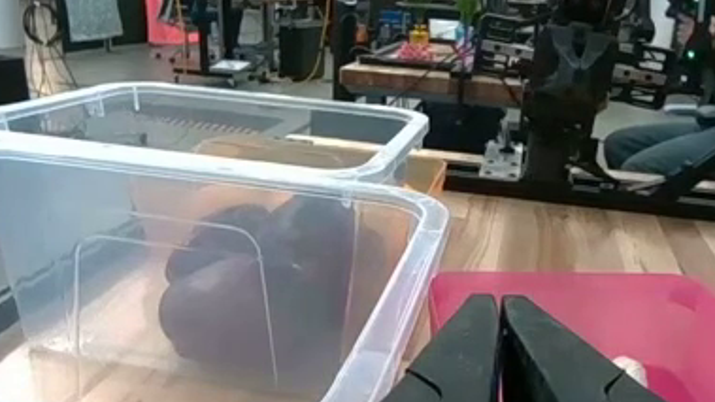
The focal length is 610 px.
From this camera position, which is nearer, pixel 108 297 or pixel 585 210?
pixel 108 297

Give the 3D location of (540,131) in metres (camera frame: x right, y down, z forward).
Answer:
(0.219, -0.084, 0.710)

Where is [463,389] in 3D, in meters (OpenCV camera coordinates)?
(0.012, 0.022, 0.068)

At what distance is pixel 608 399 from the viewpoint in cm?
6.4

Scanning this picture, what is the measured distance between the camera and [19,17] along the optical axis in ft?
13.73

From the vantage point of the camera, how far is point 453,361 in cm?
7.6

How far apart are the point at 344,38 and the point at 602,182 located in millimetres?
2787

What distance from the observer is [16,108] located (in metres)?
0.43

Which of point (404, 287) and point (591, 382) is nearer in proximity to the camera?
point (591, 382)

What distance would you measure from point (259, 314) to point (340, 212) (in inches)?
3.56

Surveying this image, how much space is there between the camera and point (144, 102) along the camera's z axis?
508 mm

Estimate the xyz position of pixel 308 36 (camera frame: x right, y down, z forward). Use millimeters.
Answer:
(-389, -1369, 5264)

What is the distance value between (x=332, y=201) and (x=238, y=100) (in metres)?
0.22

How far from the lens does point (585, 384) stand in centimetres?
6.8

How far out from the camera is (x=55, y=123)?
451 millimetres

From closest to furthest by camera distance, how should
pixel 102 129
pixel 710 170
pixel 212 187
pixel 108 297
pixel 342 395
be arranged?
1. pixel 342 395
2. pixel 212 187
3. pixel 108 297
4. pixel 102 129
5. pixel 710 170

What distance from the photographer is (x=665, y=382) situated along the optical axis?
380 mm

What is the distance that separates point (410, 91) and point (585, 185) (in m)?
1.10

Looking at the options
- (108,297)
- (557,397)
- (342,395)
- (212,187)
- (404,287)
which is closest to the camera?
(557,397)

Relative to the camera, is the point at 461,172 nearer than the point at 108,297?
No

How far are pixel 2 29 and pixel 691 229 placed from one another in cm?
435.0

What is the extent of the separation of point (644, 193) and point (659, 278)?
0.35 meters

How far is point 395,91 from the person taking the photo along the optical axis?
1.79 metres
